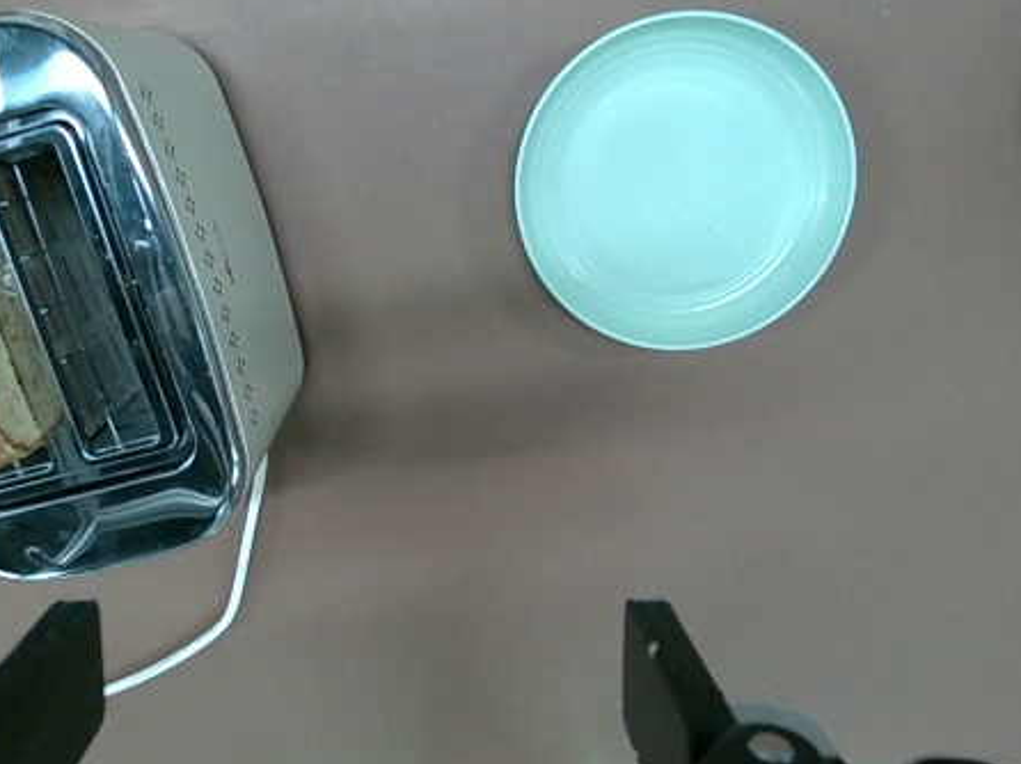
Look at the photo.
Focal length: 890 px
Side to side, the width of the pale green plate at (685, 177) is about 20 cm.
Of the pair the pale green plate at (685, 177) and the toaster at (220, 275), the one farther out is the pale green plate.
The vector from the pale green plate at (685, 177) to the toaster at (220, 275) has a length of 29 cm.
